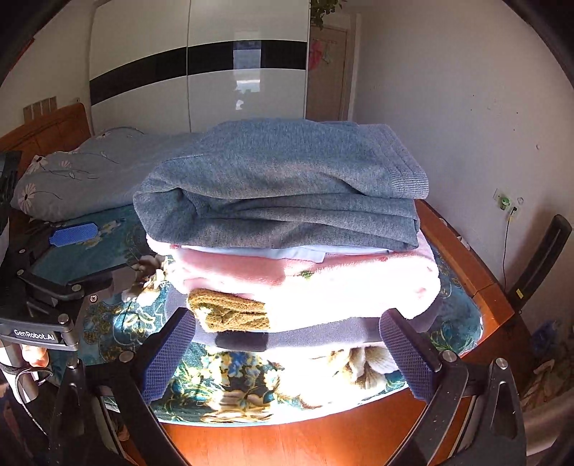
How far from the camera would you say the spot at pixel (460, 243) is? roughly 50.9cm
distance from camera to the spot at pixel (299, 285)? roughly 17.3cm
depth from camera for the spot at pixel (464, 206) roughly 141.6cm
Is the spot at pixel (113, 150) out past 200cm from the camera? no
